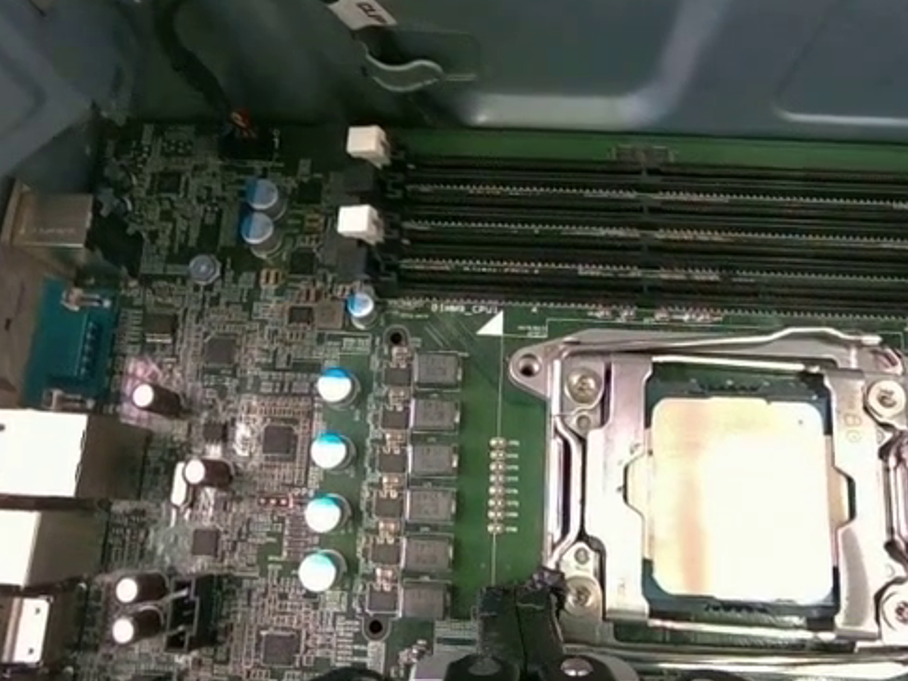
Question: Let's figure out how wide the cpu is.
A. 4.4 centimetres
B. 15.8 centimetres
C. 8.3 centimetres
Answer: A. 4.4 centimetres

